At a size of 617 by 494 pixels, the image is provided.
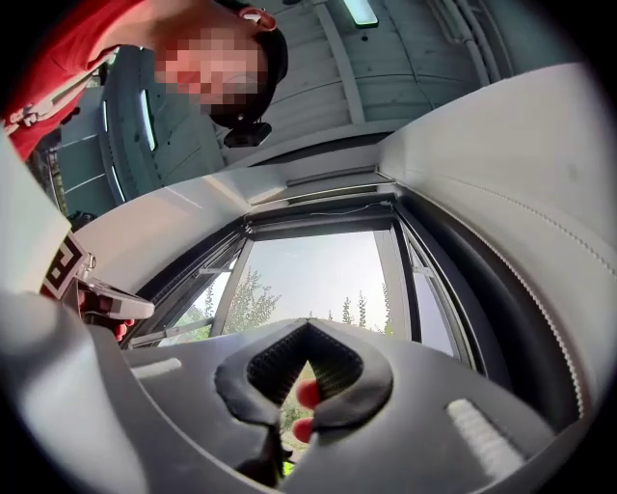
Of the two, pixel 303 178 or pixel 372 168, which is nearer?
pixel 372 168

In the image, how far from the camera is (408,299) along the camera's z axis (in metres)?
0.330

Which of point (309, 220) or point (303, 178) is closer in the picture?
point (309, 220)

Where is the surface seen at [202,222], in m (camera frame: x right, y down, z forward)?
(-0.403, -0.098, 0.493)

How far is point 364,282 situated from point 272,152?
1.361 m

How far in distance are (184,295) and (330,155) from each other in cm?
121.4

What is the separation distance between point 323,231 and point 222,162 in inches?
71.67

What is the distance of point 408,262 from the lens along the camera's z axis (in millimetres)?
378

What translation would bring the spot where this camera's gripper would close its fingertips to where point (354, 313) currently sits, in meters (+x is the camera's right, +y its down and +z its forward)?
(0.140, 0.133, 0.281)

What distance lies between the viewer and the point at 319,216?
0.549m

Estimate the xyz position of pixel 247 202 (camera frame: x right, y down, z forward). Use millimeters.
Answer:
(-323, -246, 738)

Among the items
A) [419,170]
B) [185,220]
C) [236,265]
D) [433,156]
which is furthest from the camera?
[236,265]

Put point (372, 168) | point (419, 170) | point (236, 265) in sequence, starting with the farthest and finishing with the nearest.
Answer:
point (372, 168) > point (236, 265) > point (419, 170)

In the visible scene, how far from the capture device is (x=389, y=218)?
46.8cm

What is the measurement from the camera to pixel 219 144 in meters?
1.471

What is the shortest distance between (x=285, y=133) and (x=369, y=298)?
1.603m

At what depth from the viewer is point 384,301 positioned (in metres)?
0.374

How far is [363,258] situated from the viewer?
47.7 centimetres

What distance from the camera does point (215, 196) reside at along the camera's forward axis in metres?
0.544

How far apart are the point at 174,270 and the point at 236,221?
361 millimetres

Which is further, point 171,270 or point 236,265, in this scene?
point 236,265

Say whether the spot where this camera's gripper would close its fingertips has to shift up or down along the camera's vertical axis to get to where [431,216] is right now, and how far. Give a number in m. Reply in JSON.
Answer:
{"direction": "up", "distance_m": 0.125}

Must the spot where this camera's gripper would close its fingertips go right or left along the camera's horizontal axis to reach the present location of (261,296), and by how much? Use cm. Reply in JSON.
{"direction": "left", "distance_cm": 16.1}

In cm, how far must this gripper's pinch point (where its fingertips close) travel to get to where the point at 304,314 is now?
35.5

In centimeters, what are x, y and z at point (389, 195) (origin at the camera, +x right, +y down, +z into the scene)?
(30.0, -19.1, 47.6)

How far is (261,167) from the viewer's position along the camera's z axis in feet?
2.810

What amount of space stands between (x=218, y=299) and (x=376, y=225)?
2.225 ft
